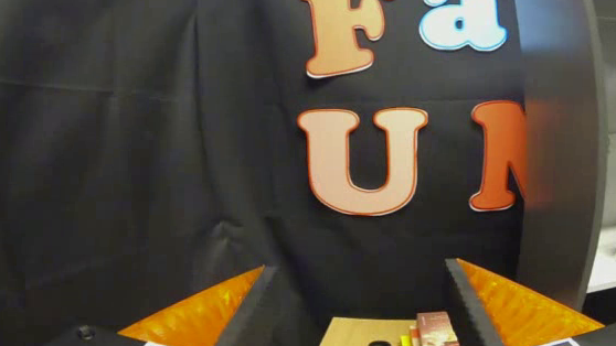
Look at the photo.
Prompt: Depth reading at the spot at (x=299, y=15)?
Options: 160.5 centimetres | 88.9 centimetres
Response: 88.9 centimetres

Prompt: The spot at (x=183, y=129) and the spot at (x=482, y=331): which is further from the camera?
Options: the spot at (x=183, y=129) | the spot at (x=482, y=331)
Response: the spot at (x=183, y=129)

Prompt: The spot at (x=555, y=265) vs the spot at (x=280, y=36), which is nearer the lens?
Options: the spot at (x=280, y=36) | the spot at (x=555, y=265)
Response: the spot at (x=555, y=265)

Prompt: How far into the scene is the spot at (x=82, y=271), counting from the camera?
Options: 55.2 centimetres | 17.0 centimetres | 30.7 centimetres
Response: 55.2 centimetres

Prompt: i need the depth for the spot at (x=420, y=198)
Options: 47.0 centimetres | 152.3 centimetres | 26.1 centimetres | 84.6 centimetres
Response: 84.6 centimetres

Prompt: Next, the distance between the spot at (x=420, y=198) and the spot at (x=280, y=36).
Options: 40.8 centimetres | 26.8 centimetres | 62.1 centimetres
Response: 62.1 centimetres

